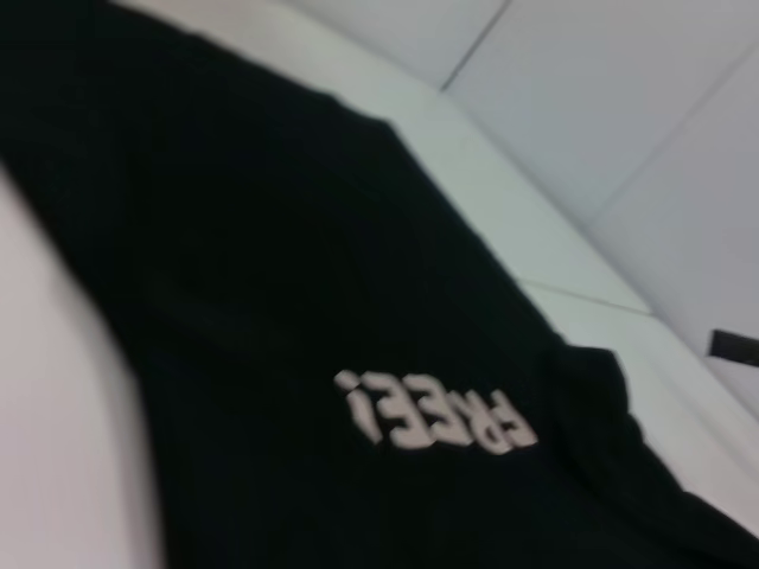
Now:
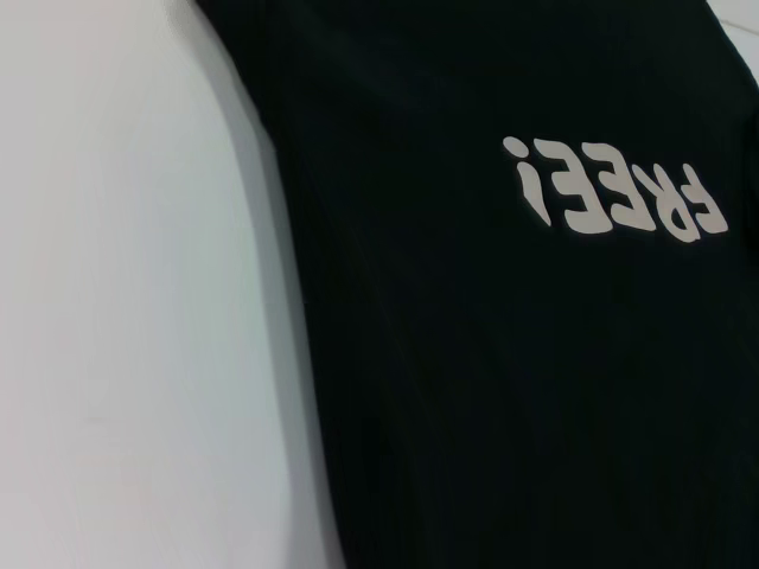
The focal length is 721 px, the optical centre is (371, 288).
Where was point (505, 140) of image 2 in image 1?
[339, 373]
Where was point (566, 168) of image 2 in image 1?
[392, 395]
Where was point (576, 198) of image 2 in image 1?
[402, 419]
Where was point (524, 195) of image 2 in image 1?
[356, 416]
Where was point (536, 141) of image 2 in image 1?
[367, 373]
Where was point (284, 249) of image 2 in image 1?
[141, 467]
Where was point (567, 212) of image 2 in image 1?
[393, 430]
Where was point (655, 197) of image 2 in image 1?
[470, 417]
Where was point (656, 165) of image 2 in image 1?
[471, 390]
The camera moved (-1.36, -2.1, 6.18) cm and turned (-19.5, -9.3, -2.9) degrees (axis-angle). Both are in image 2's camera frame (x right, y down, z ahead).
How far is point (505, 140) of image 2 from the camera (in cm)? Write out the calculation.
Match in image 1: (339, 373)
Lens distortion: small
Without the rotation = (339, 373) rotated by (19.5, 9.3, 2.9) degrees = (460, 125)
Parallax in x = 460 - 505 = -45 px
Pixels from centre = 460 - 371 = 89 px
Depth = (focal length · move right - pixels from centre · move ahead) / parallax = (721 · (-1.36) - 89 · 6.18) / (-45) = (-980.56 - 550.02) / (-45) = -1530.58 / (-45) = 34.0 cm
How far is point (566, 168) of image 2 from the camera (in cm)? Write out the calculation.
Match in image 1: (392, 395)
Lens distortion: small
Without the rotation = (392, 395) rotated by (19.5, 9.3, 2.9) degrees = (513, 150)
Parallax in x = 513 - 566 = -53 px
Pixels from centre = 513 - 371 = 142 px
Depth = (focal length · move right - pixels from centre · move ahead) / parallax = (721 · (-1.36) - 142 · 6.18) / (-53) = (-980.56 - 877.56) / (-53) = -1858.12 / (-53) = 35.1 cm
